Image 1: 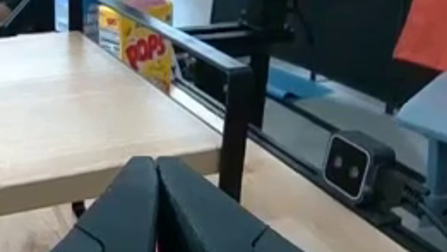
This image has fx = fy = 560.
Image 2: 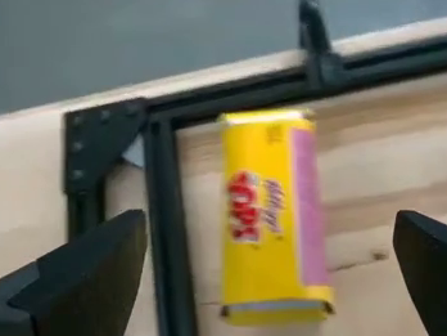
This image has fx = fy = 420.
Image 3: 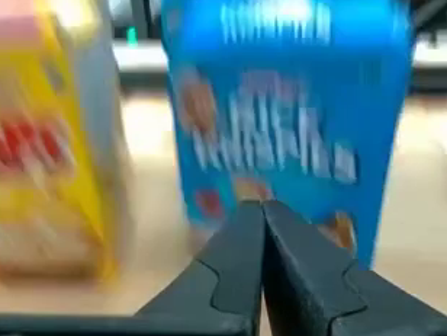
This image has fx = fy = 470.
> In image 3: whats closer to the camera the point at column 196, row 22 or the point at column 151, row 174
The point at column 196, row 22.
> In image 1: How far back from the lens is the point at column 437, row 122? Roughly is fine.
About 929 mm.
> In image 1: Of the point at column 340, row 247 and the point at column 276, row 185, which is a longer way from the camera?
The point at column 276, row 185.
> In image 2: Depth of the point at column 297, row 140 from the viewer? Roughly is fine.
About 145 mm.
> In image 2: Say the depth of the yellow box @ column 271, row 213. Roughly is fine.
About 138 mm.
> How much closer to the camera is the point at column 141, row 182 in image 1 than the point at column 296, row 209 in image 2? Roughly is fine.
46 mm.
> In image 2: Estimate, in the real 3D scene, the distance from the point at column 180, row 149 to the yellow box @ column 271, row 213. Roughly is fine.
About 166 mm.
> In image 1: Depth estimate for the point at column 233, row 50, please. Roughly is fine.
About 904 mm.
